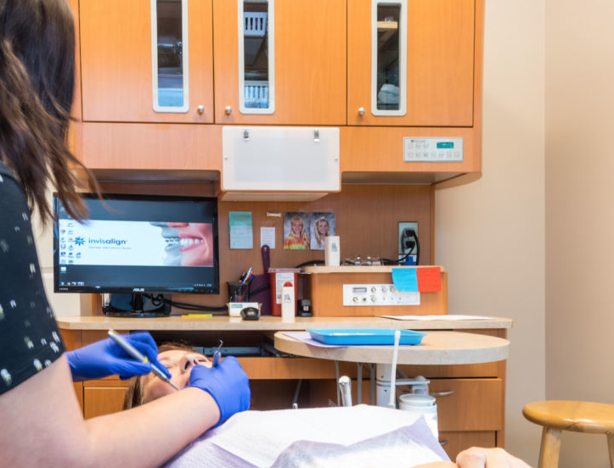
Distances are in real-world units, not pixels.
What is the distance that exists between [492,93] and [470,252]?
2.33ft

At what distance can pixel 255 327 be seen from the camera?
236cm

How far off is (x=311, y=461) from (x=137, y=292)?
181cm

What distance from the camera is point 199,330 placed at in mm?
2497

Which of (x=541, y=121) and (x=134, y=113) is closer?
(x=134, y=113)

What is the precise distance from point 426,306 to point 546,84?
3.96 ft

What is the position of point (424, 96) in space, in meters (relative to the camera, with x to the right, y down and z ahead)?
(0.44, -0.52, 2.60)

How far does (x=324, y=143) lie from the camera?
2.54 meters

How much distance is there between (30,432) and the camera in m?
0.57

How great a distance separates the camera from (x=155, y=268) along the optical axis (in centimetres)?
264

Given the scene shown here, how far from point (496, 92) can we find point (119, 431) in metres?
2.72

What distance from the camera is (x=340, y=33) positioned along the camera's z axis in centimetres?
256

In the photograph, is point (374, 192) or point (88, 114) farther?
point (374, 192)

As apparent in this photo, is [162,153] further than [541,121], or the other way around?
[541,121]

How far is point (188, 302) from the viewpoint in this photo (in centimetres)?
284

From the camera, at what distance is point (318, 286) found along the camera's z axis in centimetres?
256

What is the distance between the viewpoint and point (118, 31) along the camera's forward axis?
2469 mm

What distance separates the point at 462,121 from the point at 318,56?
593 millimetres

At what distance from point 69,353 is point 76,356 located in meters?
0.01

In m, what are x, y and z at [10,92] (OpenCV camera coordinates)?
(-0.29, -0.14, 0.65)

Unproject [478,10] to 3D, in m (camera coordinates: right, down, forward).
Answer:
(0.65, -0.85, 2.61)
